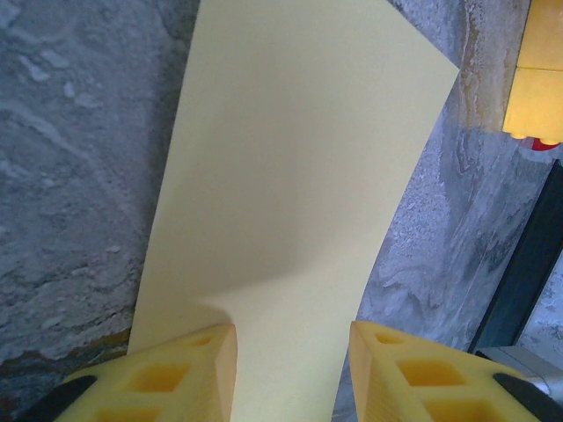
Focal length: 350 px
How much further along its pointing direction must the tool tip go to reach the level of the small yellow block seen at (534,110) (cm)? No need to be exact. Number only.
13
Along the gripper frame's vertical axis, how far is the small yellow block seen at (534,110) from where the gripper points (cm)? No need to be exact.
4 up
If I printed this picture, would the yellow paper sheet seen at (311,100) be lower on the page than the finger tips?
no
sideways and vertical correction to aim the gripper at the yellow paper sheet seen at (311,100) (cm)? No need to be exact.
0 right, 6 up
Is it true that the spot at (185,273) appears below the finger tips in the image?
no
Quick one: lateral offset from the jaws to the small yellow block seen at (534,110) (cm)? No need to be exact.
14 right
